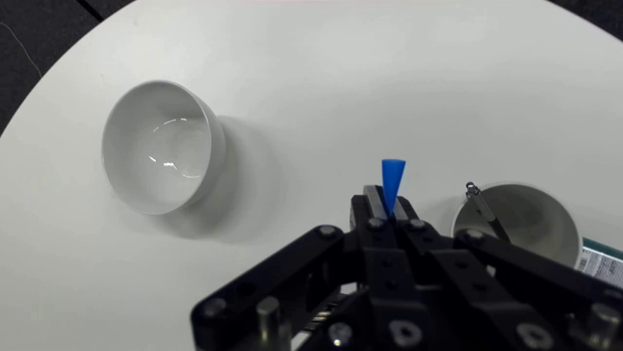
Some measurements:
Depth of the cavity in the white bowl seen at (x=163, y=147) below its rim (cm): 7.2
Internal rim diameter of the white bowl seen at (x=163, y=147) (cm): 14.2
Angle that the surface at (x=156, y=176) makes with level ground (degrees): 53
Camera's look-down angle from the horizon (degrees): 74
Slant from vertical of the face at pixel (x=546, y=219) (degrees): 4
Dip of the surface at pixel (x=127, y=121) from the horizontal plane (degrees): 65
